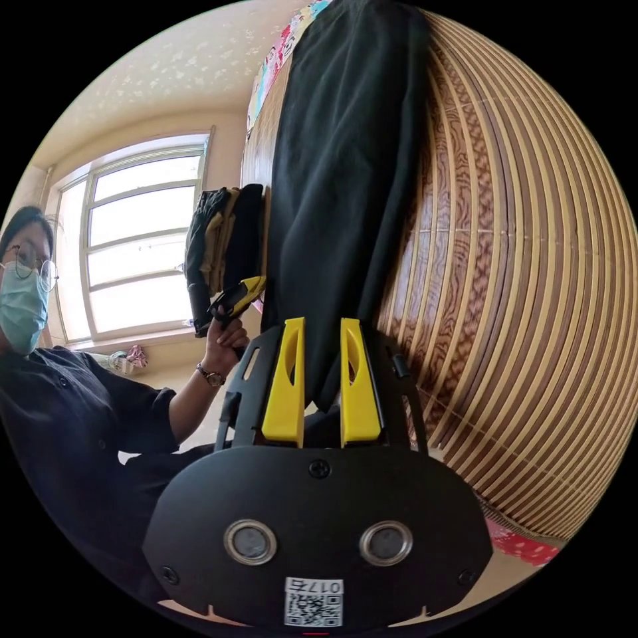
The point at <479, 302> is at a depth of 3.3 inches.
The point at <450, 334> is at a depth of 4.0 inches.
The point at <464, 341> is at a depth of 3.7 inches.
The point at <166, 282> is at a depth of 60.9 inches.
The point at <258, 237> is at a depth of 22.2 inches.
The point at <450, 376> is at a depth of 4.1 inches.
